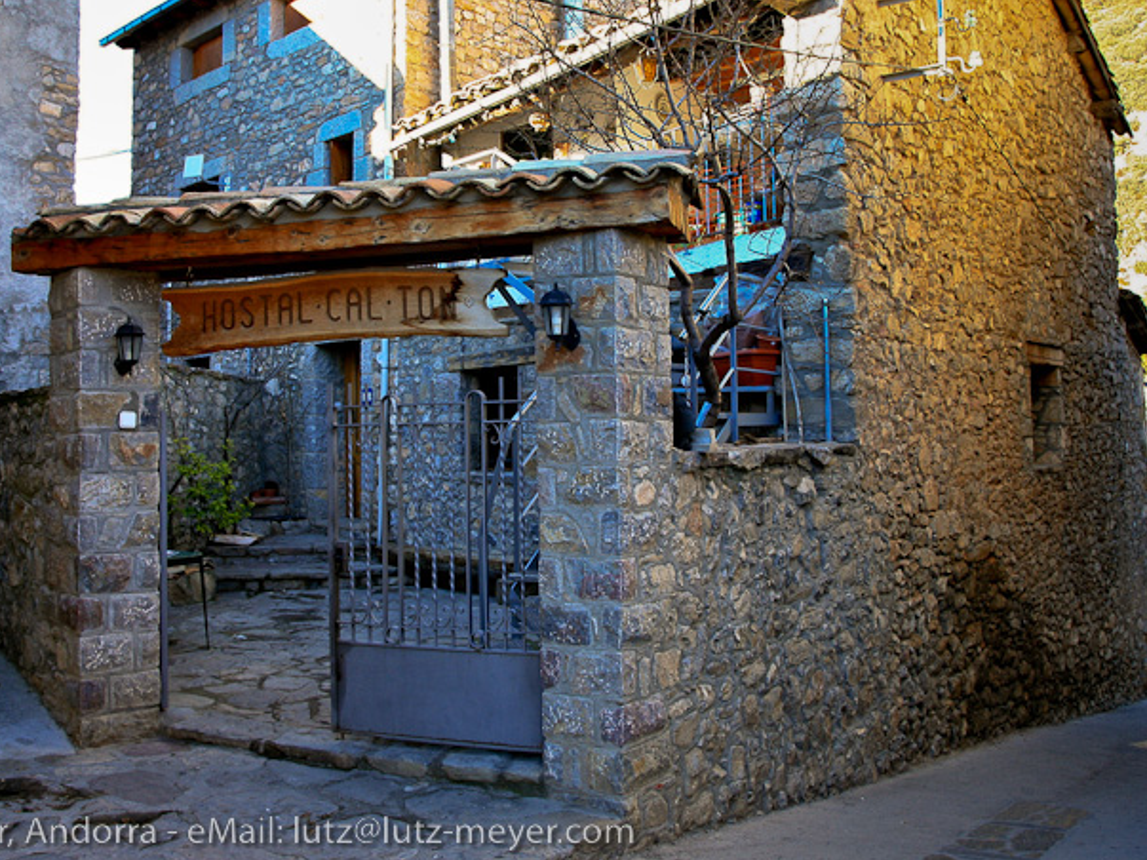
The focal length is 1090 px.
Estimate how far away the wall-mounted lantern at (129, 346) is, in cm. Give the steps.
Edge pixels: (130, 318), (121, 376)
Real span ≈ 29.5 cm
Span in pixels = √((130 - 121)² + (376 - 318)²) = 59 px
Depth = focal length × real span / span in pixels = 1090 × 29.5 / 59 = 545.0 cm
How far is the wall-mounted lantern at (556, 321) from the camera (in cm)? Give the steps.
Edge pixels: (555, 284), (571, 349)
Real span ≈ 28.7 cm
Span in pixels = √((571 - 555)² + (349 - 284)²) = 67 px
Depth = focal length × real span / span in pixels = 1090 × 28.7 / 67 = 466.9 cm
